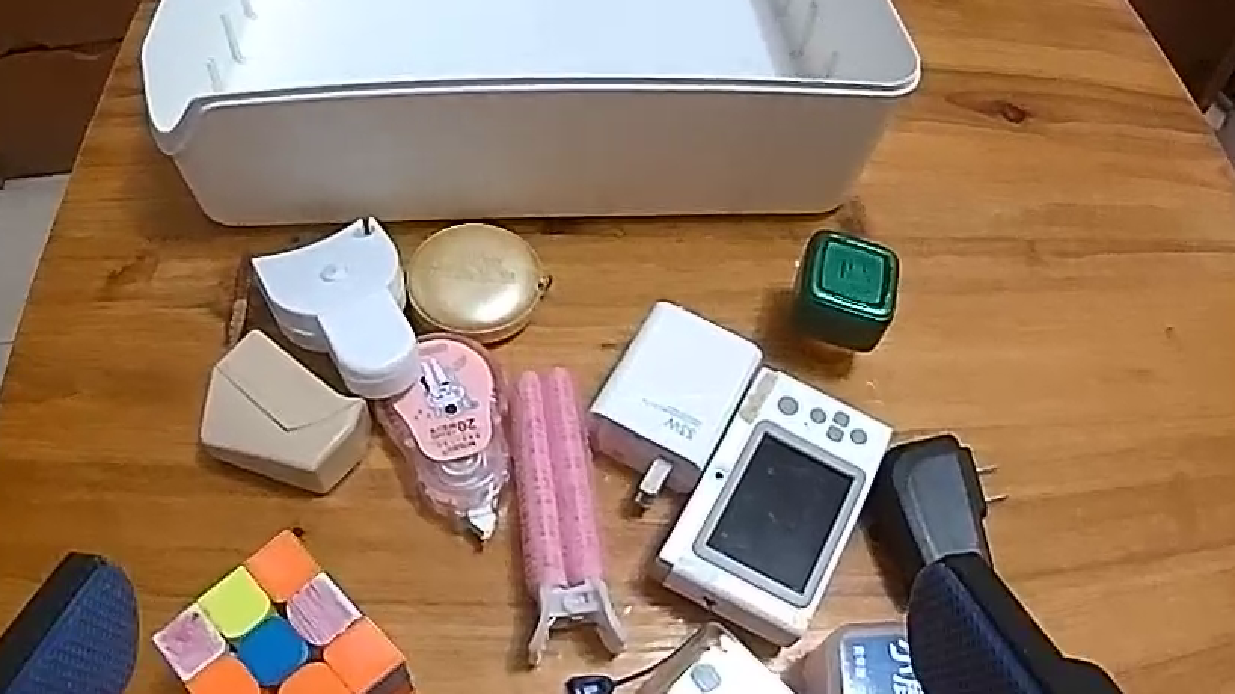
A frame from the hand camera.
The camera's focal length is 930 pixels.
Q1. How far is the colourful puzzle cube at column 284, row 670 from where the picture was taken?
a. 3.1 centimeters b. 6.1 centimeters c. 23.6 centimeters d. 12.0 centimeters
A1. c

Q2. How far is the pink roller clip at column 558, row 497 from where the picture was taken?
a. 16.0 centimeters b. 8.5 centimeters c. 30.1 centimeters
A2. c

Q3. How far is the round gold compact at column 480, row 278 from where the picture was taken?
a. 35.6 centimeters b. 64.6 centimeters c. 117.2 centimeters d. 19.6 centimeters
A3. a

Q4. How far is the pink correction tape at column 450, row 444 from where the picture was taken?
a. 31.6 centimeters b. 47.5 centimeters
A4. a

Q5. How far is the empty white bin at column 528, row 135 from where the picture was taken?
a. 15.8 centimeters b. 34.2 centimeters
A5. b

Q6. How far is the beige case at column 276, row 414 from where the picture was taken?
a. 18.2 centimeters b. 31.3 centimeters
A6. b

